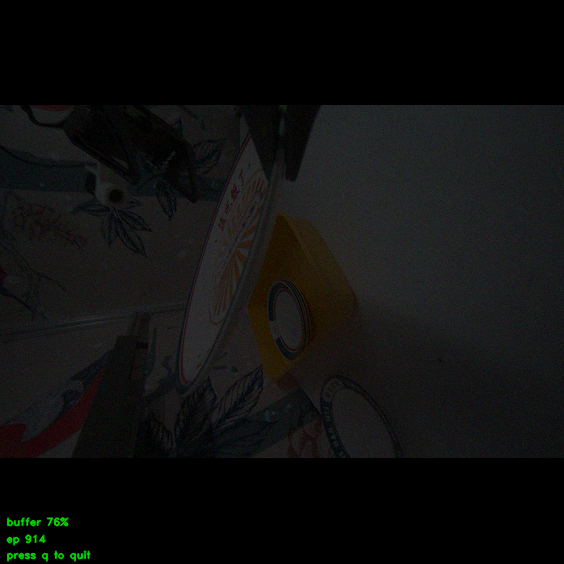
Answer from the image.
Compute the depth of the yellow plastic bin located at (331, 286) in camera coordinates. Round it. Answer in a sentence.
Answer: It's roughly 30 centimetres from the lens.
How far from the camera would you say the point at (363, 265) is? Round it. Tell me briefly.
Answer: 31 centimetres.
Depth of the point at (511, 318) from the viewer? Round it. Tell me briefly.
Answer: Around 18 centimetres.
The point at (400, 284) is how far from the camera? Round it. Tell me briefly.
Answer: Approximately 26 centimetres.
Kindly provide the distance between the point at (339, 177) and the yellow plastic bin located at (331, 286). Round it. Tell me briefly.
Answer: Approximately 18 centimetres.
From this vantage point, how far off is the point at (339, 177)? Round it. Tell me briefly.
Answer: Close to 34 centimetres.
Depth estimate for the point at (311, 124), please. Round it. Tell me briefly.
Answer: Maybe 6 centimetres.
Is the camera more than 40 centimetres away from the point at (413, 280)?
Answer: no
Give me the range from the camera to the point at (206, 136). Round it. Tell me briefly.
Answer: Close to 75 centimetres.
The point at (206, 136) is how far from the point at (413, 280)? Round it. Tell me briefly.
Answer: Somewhere around 85 centimetres.
